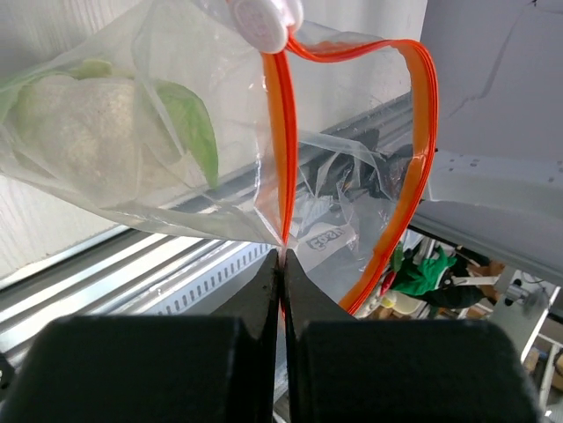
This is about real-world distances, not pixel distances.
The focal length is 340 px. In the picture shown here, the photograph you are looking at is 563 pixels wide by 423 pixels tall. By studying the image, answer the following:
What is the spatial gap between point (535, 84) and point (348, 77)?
359mm

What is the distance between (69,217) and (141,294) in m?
0.125

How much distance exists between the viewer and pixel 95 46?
0.805 feet

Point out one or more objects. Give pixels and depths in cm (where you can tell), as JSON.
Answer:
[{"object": "white-and-green cauliflower toy", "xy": [87, 132], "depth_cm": 25.0}, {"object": "clear crinkly zip-top bag", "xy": [176, 114]}, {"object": "thin orange-red zipper strip", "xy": [280, 132]}]

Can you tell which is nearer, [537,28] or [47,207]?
[47,207]

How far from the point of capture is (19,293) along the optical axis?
0.907 ft

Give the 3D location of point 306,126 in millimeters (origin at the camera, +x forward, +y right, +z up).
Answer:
(494, 32, 126)

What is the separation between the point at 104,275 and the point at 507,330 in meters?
1.088

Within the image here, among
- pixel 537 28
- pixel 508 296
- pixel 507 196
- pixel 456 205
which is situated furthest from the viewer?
pixel 508 296

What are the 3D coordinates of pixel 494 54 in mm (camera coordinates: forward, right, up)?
(637, 394, 299)

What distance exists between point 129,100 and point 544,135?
2.375 ft

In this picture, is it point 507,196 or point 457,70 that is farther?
point 457,70

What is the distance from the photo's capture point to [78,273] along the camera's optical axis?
12.14 inches

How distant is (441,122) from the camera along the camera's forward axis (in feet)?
2.500

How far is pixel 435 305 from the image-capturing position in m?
1.543

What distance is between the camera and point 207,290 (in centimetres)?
45.2

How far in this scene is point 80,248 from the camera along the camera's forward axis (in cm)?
30.1

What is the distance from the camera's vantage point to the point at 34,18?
0.720 feet
